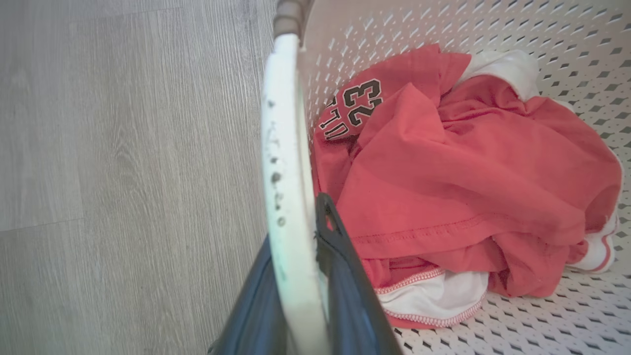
1. What's the range from the camera to the spot at (189, 324)? (in mm)
About 342 mm.
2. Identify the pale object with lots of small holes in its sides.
It is a laundry basket.
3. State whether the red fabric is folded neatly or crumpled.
Crumpled in a loose pile
4. What's the distance to the spot at (552, 231) from the camera position? (in mm)
About 146 mm.
5. Are the camera and the spot at (208, 152) separated by more than 800 mm? True or false?
False.
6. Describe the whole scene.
A pale, perforated laundry basket holds a crumpled pile of red and white clothing, part of which shows the number 23 in black. The basket stands on a grey wood-look floor. A dark gripper reaches in from the bottom of the view, at the basket's rim.
7. Depth check: is the spot located at (469, 173) in front of the spot at (453, 110) from the camera's point of view? True or false?
True.
